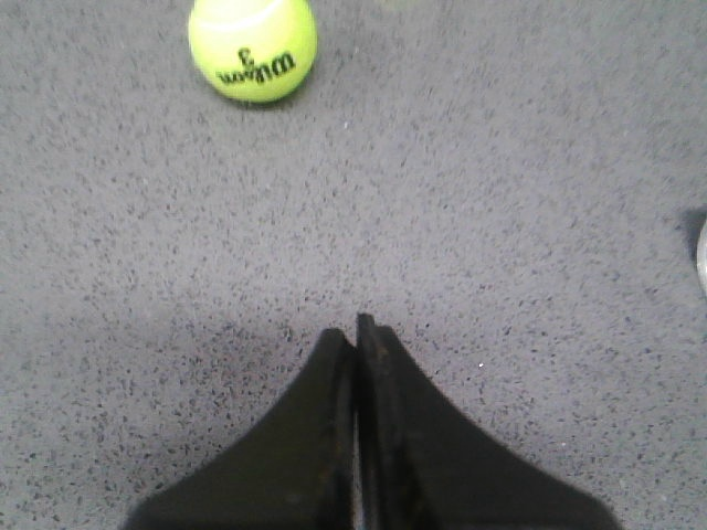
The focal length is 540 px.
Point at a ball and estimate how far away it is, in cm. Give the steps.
Position in the image: (254, 46)
Edges: (191, 51), (315, 51)
Size in the image = 315 - 191 = 124 px
Real size ≈ 6.5 cm
Depth = focal length · real size / size in the image = 540 · 6.5 / 124 = 28.3 cm
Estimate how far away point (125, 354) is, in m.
0.252
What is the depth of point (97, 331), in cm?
25.5
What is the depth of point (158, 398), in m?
0.246
